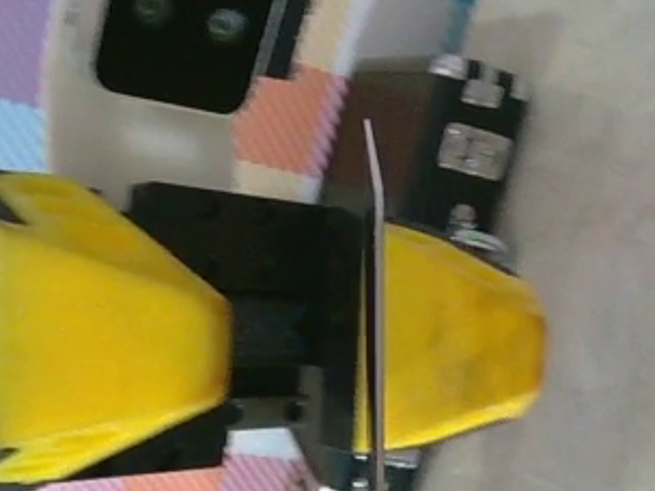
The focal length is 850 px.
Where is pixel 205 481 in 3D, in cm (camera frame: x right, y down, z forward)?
(-11.2, 21.8, 77.3)

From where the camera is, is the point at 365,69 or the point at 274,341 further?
the point at 365,69

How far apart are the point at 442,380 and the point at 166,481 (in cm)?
63.0

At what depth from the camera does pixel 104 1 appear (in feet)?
0.61

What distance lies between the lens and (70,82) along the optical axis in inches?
7.62

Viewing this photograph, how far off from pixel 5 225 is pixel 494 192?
429mm

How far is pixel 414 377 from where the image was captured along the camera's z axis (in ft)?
0.62

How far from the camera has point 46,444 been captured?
0.12m

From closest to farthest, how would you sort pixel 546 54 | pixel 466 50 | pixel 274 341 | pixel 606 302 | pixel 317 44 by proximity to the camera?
1. pixel 274 341
2. pixel 606 302
3. pixel 546 54
4. pixel 466 50
5. pixel 317 44

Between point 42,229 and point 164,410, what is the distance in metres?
0.03

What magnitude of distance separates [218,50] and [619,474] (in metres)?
0.28

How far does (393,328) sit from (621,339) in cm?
24.1

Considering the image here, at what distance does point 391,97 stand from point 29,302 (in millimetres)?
474

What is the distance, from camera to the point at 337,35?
27.84 inches

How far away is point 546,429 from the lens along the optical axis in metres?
0.44

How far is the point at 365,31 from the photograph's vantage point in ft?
2.33

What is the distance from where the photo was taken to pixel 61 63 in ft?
0.63

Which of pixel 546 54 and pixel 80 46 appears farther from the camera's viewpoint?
pixel 546 54

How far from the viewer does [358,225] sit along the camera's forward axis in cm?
21.8

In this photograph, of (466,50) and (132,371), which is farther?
(466,50)

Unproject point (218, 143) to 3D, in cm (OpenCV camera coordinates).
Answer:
(-2.6, -2.5, 21.1)

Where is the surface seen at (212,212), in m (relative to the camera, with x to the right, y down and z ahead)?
(-0.027, -0.008, 0.205)

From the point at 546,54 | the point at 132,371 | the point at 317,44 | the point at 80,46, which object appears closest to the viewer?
the point at 132,371
